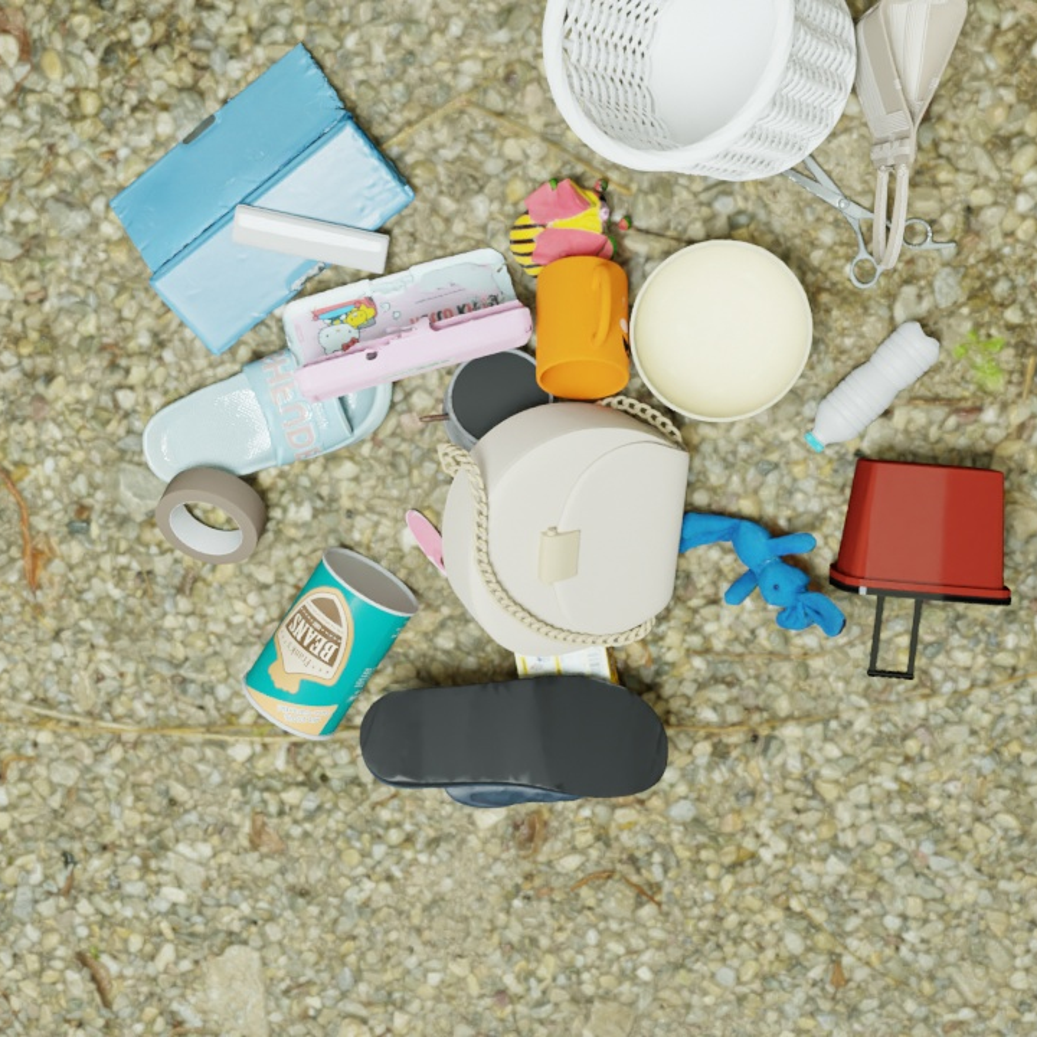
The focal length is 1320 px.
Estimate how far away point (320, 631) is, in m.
1.148
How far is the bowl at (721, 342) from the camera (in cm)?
113.0
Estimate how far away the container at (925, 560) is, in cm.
114.5
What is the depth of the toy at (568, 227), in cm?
113.8
